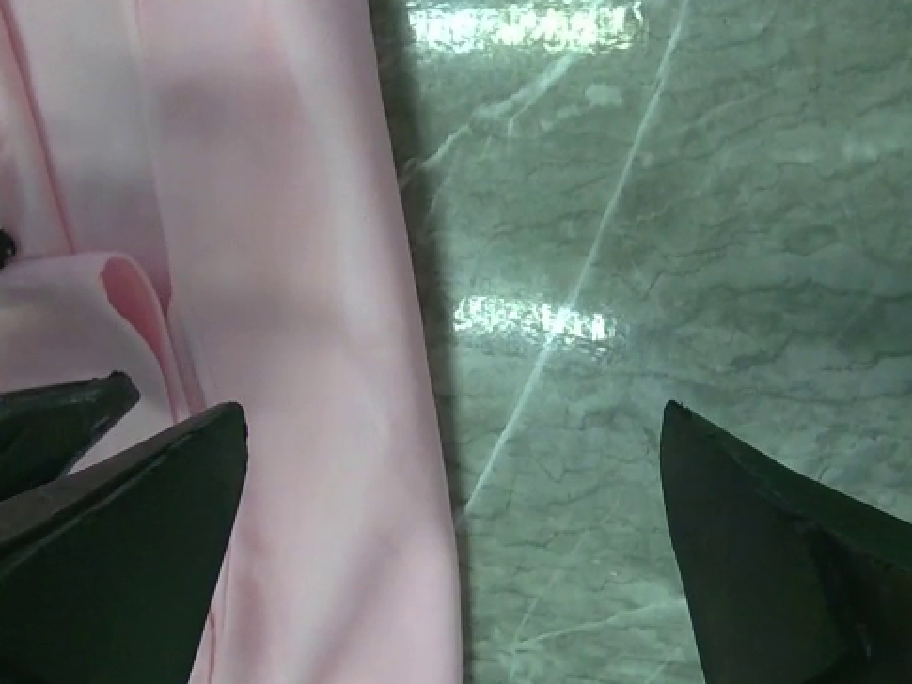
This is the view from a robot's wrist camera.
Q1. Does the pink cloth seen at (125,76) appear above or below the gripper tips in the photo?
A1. The pink cloth seen at (125,76) appears above the gripper tips in the photo.

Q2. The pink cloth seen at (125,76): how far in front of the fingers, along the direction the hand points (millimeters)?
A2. About 126 mm, forward only.

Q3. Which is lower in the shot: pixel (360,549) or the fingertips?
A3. In the shot, pixel (360,549) appears lower than the fingertips.

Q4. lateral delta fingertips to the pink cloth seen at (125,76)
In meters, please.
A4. My estimate is 0.105 m left.

